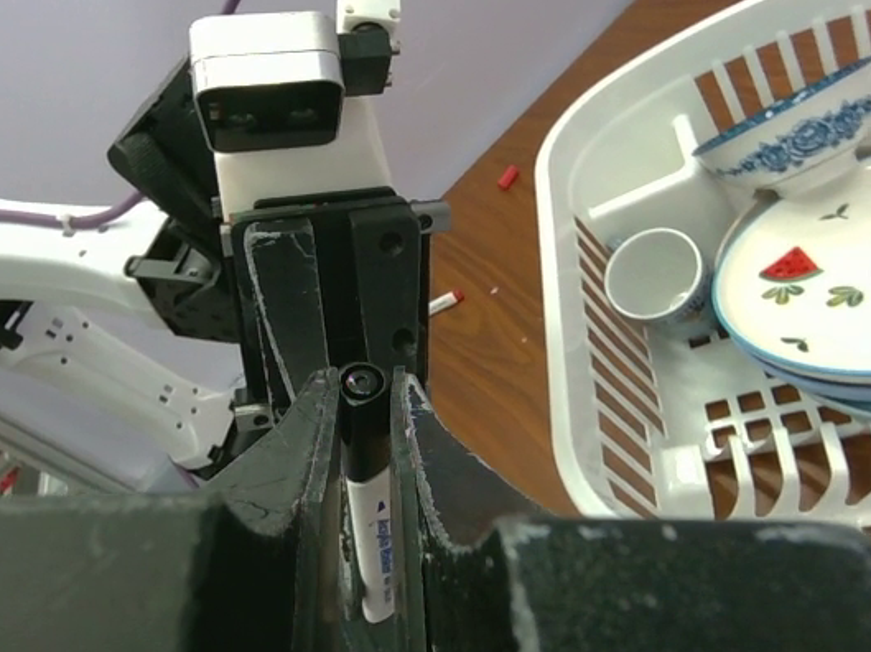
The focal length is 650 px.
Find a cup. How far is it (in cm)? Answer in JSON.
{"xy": [657, 275], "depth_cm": 46.5}
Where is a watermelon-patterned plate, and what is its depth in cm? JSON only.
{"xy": [799, 280], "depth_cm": 40.1}
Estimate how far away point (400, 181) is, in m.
0.892
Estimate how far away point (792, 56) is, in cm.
46.4
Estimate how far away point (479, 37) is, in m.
0.851
